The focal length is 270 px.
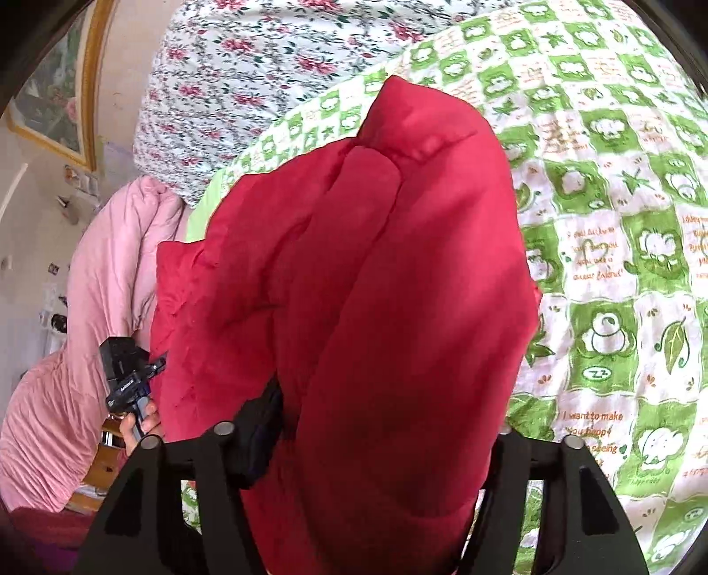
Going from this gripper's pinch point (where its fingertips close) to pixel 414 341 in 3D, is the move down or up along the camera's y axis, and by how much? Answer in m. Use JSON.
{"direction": "up", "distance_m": 0.026}

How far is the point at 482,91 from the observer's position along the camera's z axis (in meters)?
0.18

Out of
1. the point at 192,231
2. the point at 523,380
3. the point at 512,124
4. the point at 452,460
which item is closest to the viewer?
the point at 452,460

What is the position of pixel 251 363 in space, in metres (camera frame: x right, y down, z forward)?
(-0.053, 0.030, 0.126)

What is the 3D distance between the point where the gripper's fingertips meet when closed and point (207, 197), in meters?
0.70

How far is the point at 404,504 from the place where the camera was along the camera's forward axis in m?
0.06

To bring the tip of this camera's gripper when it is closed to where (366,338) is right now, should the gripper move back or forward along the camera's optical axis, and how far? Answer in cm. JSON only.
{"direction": "back", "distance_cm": 5.0}

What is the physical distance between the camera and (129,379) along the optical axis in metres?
0.28

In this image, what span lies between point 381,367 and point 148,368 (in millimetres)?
386

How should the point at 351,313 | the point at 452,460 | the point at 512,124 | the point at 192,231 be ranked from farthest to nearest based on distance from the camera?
1. the point at 192,231
2. the point at 512,124
3. the point at 351,313
4. the point at 452,460

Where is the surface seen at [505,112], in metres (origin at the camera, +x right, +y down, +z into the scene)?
(0.123, -0.159, 0.162)

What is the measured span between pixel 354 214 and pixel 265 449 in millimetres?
88

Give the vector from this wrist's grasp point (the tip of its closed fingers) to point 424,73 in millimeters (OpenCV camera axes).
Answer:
(75, -304, 97)

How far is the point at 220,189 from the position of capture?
0.56 meters

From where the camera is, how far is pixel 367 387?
7.5cm

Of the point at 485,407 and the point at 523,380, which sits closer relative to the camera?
the point at 485,407

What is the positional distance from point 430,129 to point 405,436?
10.9 cm

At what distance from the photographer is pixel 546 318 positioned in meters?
0.12

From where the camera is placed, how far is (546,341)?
0.11 metres

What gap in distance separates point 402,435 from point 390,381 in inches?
0.63

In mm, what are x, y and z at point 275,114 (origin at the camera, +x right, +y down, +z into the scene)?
(-152, -345, 395)

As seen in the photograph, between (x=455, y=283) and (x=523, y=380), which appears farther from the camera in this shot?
(x=523, y=380)

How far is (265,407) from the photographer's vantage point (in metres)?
0.09

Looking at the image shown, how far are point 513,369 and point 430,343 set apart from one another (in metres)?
0.03

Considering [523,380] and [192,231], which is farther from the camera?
[192,231]

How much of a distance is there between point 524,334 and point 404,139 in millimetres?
84

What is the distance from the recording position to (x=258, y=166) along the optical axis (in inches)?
18.20
